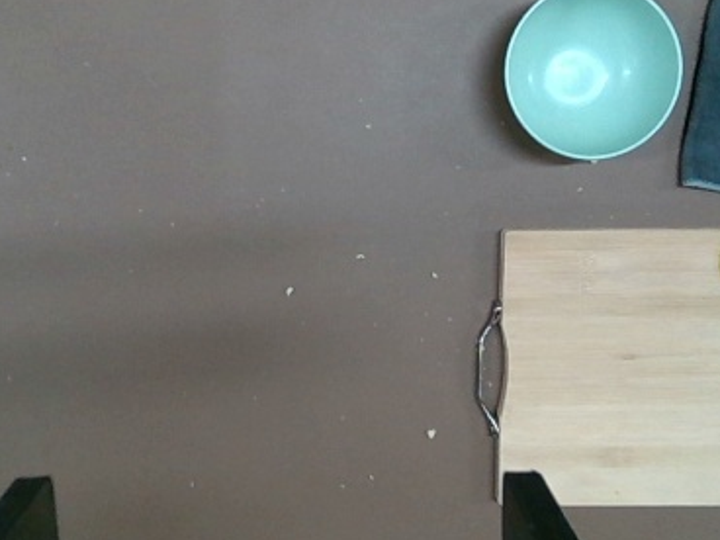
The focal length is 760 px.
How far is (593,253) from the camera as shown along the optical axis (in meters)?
0.63

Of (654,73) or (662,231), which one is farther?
(662,231)

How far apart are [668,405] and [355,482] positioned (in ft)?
0.89

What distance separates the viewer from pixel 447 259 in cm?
63.8

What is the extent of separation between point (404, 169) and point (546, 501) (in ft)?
1.65

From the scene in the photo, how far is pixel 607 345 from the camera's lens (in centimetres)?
64.2

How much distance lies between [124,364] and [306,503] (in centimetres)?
19.8

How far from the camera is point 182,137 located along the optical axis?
2.018 ft

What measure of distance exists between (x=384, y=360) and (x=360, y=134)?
193mm

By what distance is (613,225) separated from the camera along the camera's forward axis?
0.64 meters

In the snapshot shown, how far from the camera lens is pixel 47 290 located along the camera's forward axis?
0.64m

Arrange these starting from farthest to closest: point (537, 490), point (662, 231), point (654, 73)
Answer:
point (662, 231) > point (654, 73) > point (537, 490)

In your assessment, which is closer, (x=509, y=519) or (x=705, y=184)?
(x=509, y=519)

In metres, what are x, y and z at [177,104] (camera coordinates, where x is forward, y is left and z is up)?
(0.610, 0.151, 0.136)

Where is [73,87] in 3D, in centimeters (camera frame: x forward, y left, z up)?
(60.6, 23.7, 15.1)

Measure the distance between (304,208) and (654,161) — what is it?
0.959 ft

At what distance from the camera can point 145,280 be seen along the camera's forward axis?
635mm

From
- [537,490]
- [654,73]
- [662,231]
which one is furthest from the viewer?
[662,231]

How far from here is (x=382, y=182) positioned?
0.63 metres

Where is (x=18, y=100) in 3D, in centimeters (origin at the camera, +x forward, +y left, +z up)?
(60.7, 28.3, 14.0)

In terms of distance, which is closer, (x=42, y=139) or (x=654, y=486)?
(x=42, y=139)

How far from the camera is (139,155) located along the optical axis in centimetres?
61.7

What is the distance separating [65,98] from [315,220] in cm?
23.0
